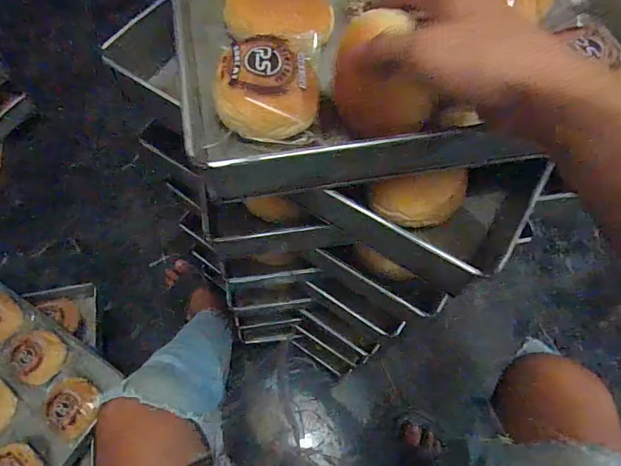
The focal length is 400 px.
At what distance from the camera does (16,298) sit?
796 millimetres

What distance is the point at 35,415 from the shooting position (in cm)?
71.9

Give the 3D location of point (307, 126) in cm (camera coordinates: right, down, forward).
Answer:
(-0.3, -8.7, 32.6)

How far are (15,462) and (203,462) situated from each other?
600mm

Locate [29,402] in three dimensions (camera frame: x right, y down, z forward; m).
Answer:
(-0.530, 0.318, 0.724)

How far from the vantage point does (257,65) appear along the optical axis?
311mm

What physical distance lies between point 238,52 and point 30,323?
765mm

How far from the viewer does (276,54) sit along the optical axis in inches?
12.60

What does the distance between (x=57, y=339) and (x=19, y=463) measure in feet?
0.697

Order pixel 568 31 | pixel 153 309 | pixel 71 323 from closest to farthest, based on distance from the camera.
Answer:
pixel 568 31 → pixel 71 323 → pixel 153 309

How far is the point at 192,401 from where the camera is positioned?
1.519 feet

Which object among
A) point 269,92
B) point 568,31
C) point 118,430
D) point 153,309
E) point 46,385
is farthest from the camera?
point 153,309

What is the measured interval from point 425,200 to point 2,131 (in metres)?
1.165

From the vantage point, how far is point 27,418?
71.4 cm

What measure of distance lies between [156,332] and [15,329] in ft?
0.905

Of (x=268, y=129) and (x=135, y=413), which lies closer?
(x=268, y=129)

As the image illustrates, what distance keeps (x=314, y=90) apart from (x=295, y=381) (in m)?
0.715

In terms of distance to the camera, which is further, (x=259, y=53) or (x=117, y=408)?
(x=117, y=408)

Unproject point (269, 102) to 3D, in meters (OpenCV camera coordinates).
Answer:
(-0.032, -0.101, 0.309)

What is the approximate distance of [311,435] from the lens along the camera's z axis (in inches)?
33.80

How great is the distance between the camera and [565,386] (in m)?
0.504

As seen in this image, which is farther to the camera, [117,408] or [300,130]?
[117,408]

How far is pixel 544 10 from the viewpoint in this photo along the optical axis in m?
0.385
